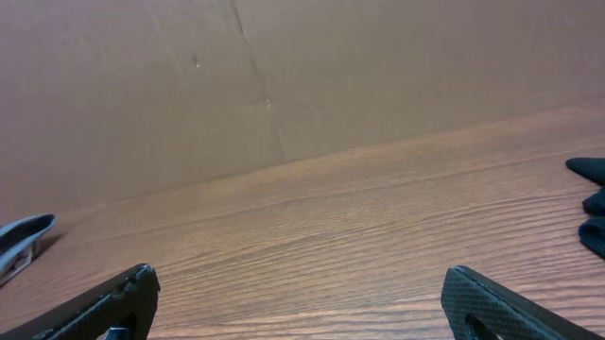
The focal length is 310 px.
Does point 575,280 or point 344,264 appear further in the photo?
point 344,264

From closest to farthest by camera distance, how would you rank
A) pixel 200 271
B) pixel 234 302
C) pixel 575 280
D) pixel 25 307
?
pixel 575 280
pixel 234 302
pixel 200 271
pixel 25 307

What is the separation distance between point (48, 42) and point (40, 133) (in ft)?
0.655

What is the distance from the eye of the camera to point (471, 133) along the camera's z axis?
549 mm

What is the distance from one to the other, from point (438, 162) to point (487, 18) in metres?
0.256

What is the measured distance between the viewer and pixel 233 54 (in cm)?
54.7

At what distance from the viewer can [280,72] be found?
22.03 inches

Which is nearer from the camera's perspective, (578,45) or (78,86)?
(578,45)

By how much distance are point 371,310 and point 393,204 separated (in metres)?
0.173

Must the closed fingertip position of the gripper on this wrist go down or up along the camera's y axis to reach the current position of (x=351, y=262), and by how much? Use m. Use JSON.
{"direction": "down", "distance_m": 0.072}

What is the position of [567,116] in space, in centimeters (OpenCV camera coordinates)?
(45.5, -8.8, 51.6)

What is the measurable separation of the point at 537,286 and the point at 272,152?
1.567ft

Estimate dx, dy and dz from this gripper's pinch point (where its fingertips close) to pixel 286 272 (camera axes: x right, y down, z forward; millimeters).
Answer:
(-15, 88, 267)

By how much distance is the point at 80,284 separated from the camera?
0.447 meters

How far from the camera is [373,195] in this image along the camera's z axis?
0.457 meters

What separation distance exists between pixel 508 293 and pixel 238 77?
55.7 cm

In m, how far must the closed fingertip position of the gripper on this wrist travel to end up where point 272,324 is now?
0.241

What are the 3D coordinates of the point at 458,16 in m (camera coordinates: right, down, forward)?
(0.264, -0.252, 0.504)

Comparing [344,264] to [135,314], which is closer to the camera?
[135,314]

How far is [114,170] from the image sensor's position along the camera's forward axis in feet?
2.210

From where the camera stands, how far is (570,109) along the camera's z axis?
0.536 metres

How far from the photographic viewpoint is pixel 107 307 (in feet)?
0.234

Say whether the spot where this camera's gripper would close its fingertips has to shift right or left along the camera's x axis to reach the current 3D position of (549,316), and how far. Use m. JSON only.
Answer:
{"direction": "right", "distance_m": 0.051}

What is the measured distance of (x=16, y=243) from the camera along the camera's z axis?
20.86 inches

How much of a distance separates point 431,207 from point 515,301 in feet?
1.159

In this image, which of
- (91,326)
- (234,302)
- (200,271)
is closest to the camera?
(91,326)

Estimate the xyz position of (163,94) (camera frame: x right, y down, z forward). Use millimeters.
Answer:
(-263, -141, 587)
